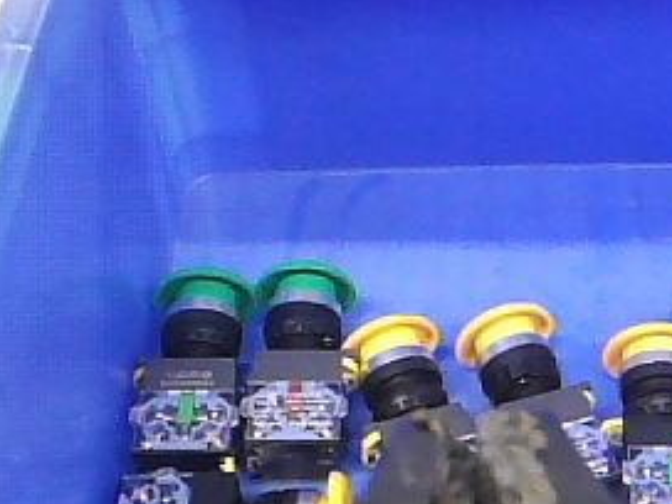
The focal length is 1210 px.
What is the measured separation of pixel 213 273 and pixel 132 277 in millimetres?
29

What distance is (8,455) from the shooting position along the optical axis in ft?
1.079

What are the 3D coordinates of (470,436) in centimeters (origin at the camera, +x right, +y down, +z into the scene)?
(4.6, 6.4, 41.7)

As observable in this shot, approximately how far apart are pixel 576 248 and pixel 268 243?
0.428 ft

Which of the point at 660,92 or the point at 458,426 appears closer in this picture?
the point at 458,426

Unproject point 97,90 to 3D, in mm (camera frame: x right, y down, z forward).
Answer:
(-79, -54, 417)

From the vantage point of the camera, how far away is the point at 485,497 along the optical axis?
0.352ft

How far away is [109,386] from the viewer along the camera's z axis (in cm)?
42.1

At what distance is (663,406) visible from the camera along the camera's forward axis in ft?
1.372

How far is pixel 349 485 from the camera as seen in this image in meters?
0.411

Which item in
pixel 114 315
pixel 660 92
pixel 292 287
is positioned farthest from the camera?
pixel 660 92

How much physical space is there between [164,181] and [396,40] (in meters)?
0.111

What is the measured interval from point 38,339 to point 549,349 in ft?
0.595

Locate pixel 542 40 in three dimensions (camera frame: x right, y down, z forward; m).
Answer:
(0.083, -0.085, 0.481)

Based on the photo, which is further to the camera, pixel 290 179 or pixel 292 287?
pixel 290 179

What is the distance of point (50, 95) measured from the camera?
14.64 inches

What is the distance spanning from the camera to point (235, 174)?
54.3 centimetres

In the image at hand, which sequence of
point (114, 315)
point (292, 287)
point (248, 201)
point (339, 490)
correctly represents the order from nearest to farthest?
point (339, 490) < point (114, 315) < point (292, 287) < point (248, 201)

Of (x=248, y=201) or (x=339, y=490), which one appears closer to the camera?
(x=339, y=490)

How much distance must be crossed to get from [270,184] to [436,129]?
7.7cm

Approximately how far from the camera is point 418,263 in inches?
19.87

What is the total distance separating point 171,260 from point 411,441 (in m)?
0.404

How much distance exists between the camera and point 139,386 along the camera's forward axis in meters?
0.443
